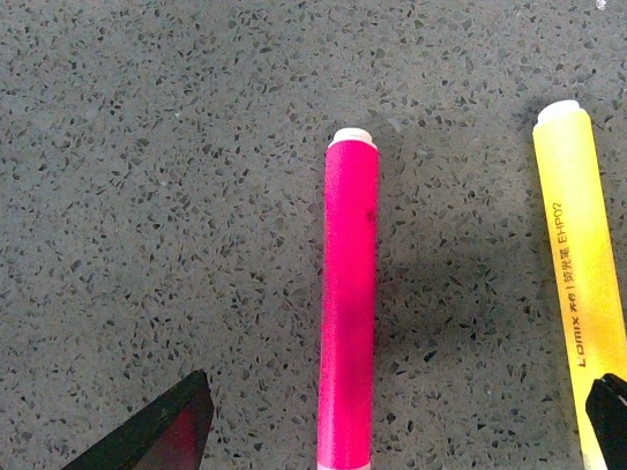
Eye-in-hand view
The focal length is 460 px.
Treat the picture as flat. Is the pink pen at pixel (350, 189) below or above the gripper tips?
The pink pen at pixel (350, 189) appears above the gripper tips in the picture.

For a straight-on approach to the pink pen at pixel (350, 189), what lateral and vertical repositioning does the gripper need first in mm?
I'd say 9 mm left and 28 mm up.

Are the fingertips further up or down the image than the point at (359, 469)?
In the image, the fingertips appear further up.

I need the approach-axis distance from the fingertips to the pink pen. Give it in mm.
I'd say 49 mm.

